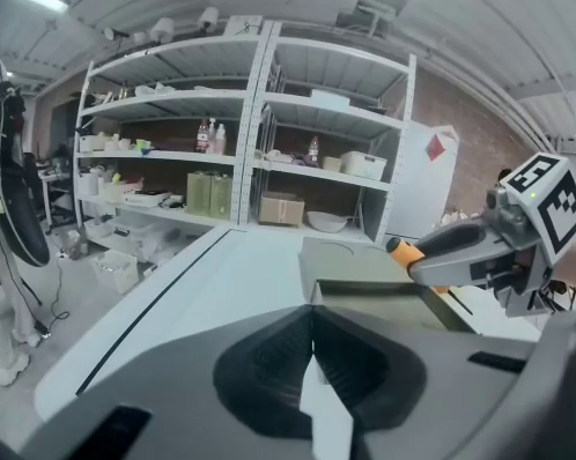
the orange handle at (x=401, y=253) camera depth: 16.2 cm.
point (x=179, y=327) observed depth: 19.5 cm.
depth to point (x=349, y=153): 101.7 cm.
distance camera to point (x=434, y=193): 104.0 cm.
measured depth of point (x=159, y=111): 127.6 cm.
farther item, point (x=337, y=383) vs point (x=338, y=90): Point (x=338, y=90).
measured distance point (x=179, y=327) to the orange handle at (x=401, y=253): 28.2 cm.
